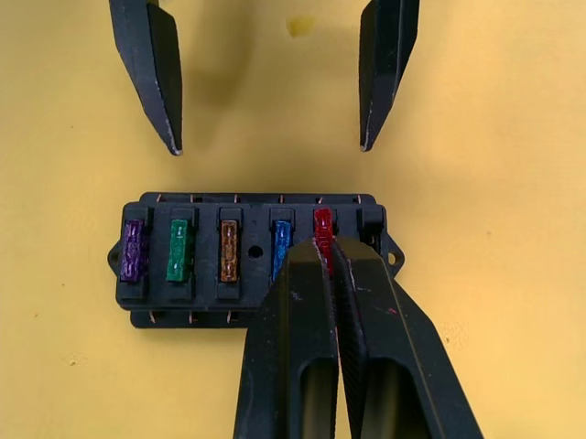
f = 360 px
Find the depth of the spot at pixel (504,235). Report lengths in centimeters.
15.0 cm, roughly.
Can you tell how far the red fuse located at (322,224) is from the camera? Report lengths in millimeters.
It's roughly 107 mm from the lens.
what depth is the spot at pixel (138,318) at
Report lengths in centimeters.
About 12.4 cm.
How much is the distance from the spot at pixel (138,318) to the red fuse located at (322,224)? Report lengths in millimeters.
My estimate is 73 mm.
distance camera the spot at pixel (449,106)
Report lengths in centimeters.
About 15.8 cm from the camera.
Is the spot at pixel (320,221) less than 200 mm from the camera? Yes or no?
yes
